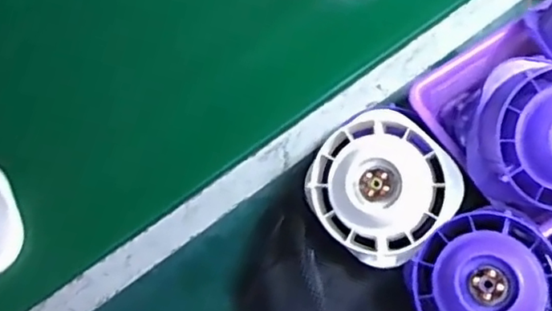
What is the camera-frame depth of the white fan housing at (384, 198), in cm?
58.6
